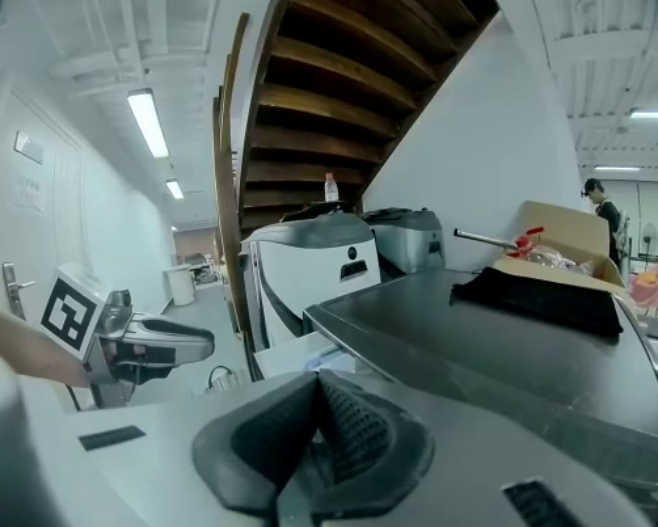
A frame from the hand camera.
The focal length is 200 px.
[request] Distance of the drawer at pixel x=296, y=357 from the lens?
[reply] 13.5 in
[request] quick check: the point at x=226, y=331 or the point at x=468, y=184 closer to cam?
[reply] The point at x=468, y=184
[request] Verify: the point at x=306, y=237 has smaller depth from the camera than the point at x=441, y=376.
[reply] No
